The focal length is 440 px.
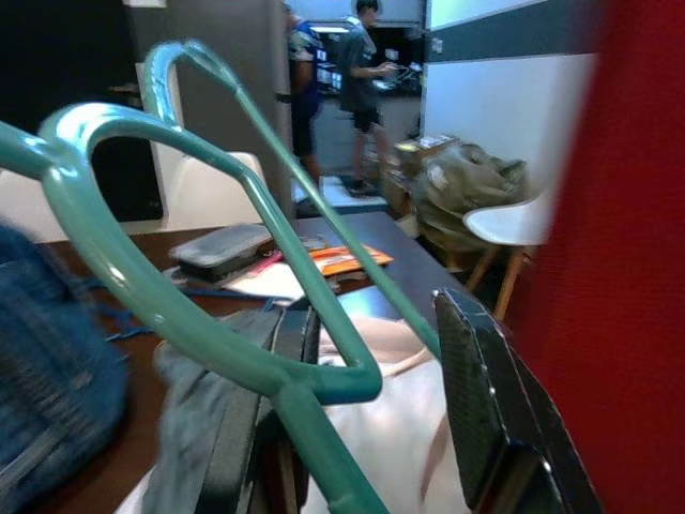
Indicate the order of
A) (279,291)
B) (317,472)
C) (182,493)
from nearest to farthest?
(317,472), (182,493), (279,291)

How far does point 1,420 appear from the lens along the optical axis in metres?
0.312

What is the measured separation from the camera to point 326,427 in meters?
0.068

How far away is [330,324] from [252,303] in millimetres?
528

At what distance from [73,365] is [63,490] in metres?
0.094

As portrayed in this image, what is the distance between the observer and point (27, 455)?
0.312 meters

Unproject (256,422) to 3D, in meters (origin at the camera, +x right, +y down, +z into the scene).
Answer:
(-0.014, 0.026, 0.068)

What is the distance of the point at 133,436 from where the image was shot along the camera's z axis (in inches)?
15.03

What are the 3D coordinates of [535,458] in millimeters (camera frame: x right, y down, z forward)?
(28, 30, 64)

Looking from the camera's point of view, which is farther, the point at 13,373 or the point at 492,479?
the point at 13,373

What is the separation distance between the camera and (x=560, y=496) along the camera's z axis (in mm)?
61

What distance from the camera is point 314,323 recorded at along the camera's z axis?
92 mm

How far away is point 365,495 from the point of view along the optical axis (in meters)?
0.062

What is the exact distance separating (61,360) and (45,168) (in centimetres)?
36.1

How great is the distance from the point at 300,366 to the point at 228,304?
1.848ft

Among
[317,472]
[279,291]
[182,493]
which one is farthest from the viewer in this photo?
[279,291]

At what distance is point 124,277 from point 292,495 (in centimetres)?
4.6

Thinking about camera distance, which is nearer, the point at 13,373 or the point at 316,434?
the point at 316,434

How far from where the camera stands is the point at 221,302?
2.024 feet

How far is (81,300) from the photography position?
442 millimetres

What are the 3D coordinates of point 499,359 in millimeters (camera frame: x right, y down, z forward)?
(28, 19, 79)

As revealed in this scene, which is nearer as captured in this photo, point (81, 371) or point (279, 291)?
point (81, 371)

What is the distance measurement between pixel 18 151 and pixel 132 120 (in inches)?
1.00
